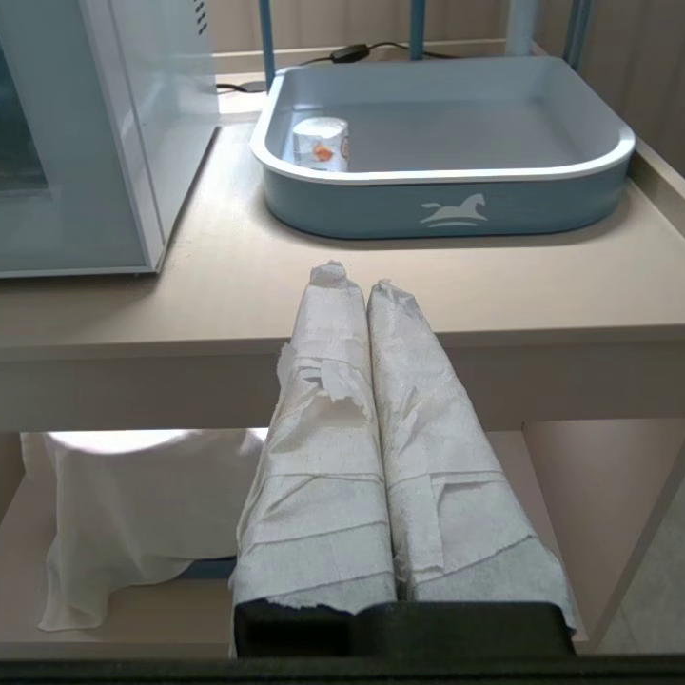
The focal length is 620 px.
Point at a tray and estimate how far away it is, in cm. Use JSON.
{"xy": [492, 146], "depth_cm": 67.9}
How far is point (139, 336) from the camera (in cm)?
45.1
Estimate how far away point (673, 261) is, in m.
0.49
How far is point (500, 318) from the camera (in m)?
0.44
